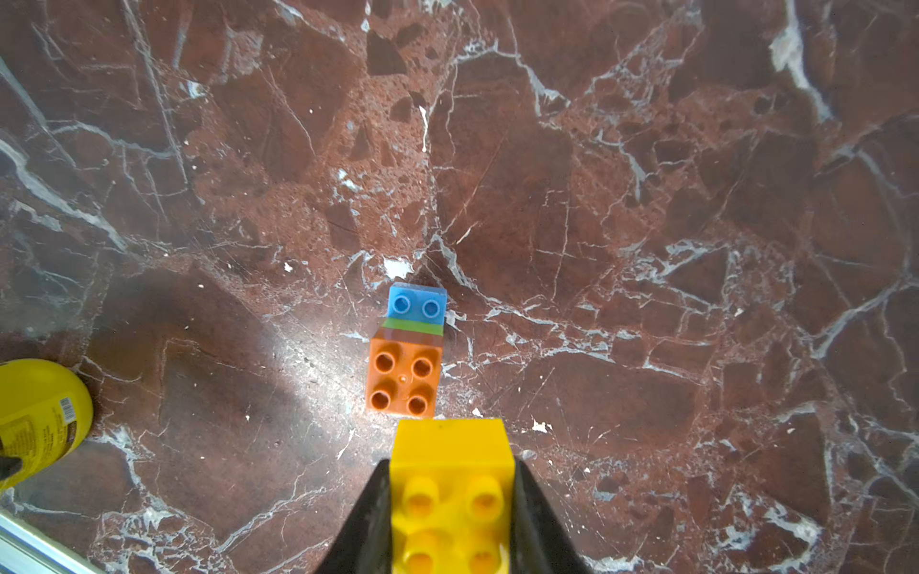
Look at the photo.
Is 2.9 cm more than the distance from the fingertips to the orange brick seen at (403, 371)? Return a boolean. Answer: false
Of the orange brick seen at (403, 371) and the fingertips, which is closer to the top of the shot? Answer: The orange brick seen at (403, 371) is closer to the top edge than the fingertips.
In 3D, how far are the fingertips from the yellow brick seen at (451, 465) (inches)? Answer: Something like 0.7 in.
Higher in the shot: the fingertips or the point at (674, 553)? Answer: In the shot, the fingertips appear higher than the point at (674, 553).
